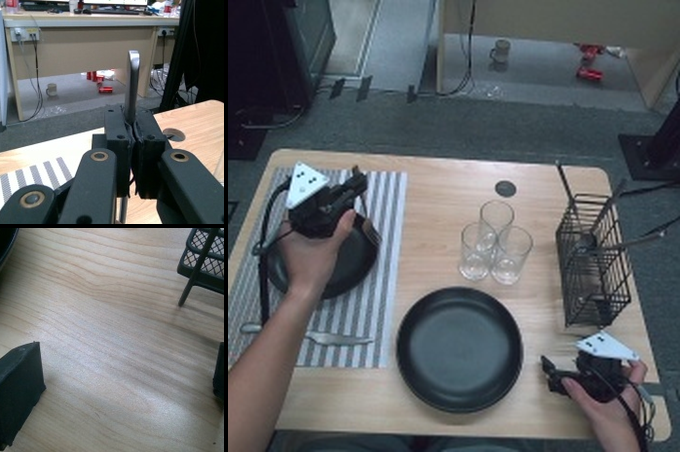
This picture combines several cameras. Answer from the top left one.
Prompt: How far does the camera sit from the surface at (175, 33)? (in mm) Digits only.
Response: 1885

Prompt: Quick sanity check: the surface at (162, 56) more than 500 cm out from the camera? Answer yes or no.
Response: no

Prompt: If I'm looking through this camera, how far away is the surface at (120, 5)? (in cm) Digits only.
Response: 191.2

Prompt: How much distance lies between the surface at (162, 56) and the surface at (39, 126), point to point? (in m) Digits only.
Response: 1.252

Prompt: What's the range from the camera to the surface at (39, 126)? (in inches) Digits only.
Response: 60.9

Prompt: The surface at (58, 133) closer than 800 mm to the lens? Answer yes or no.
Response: no

